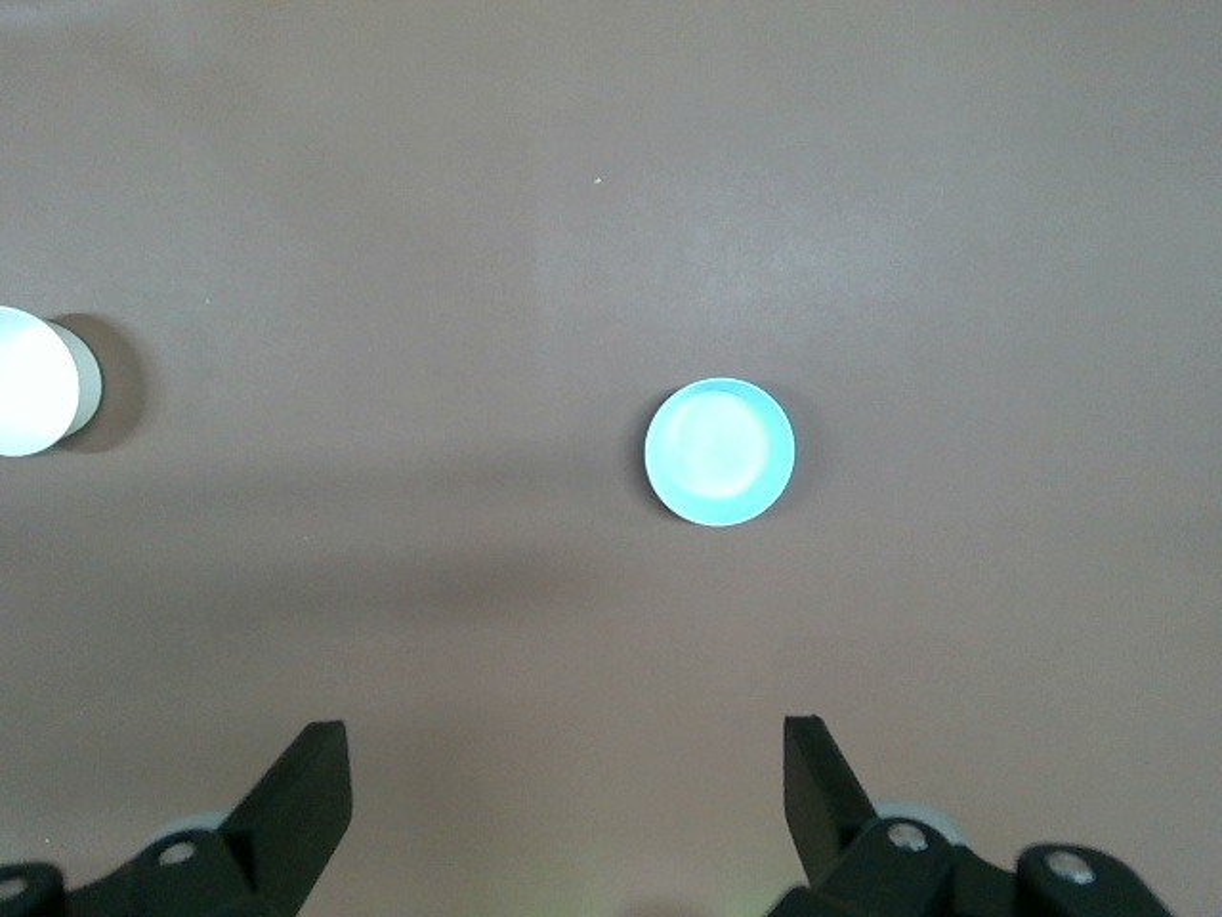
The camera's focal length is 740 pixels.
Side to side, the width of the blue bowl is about 12.2 cm.
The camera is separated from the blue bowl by 62.5 cm.
